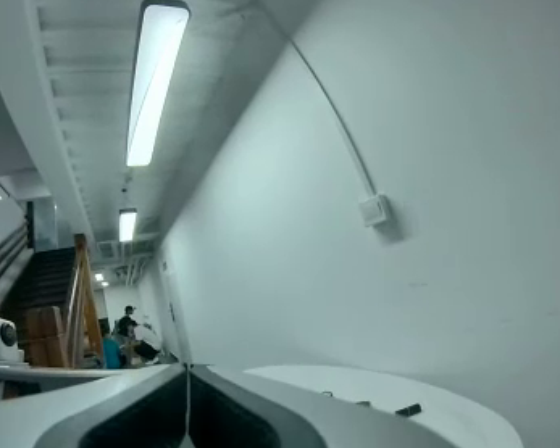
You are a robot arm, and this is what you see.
1. The point at (76, 120) or the point at (417, 273), farther from camera?
the point at (76, 120)
2. Using depth, how far is the point at (125, 182) from the point at (194, 245)?
1.09 m
3. At what distance from the camera does the point at (188, 268) appear?
2.72 m
4. Quick one: the point at (125, 182) or the point at (338, 68), which is farther out from the camera?
the point at (125, 182)
5. Where along the depth axis is the point at (16, 229), counting from the camera?
2.82 m
6. distance from camera to the point at (194, 245)?
2.46 m
